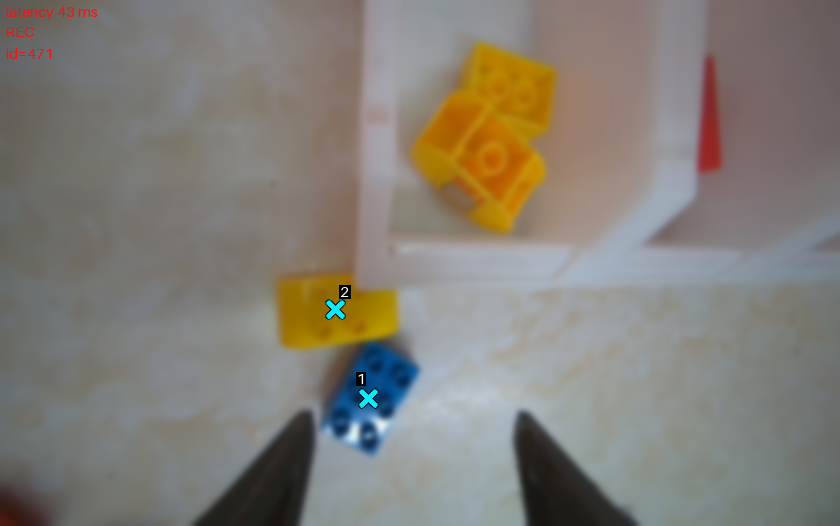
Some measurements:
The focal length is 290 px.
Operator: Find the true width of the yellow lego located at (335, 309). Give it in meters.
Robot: 0.033
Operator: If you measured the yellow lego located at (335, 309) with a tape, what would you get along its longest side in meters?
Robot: 0.060
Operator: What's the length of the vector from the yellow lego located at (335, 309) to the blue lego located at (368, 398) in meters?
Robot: 0.046
